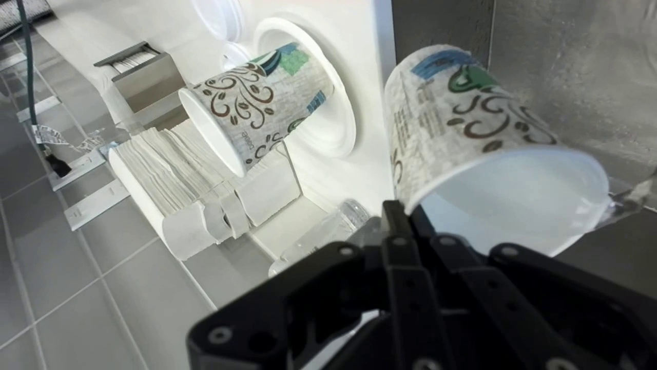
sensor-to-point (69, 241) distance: 634 millimetres
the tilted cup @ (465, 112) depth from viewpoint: 163 millimetres
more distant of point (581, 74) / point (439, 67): Point (581, 74)
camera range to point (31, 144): 897 millimetres
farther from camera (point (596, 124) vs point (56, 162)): Point (56, 162)
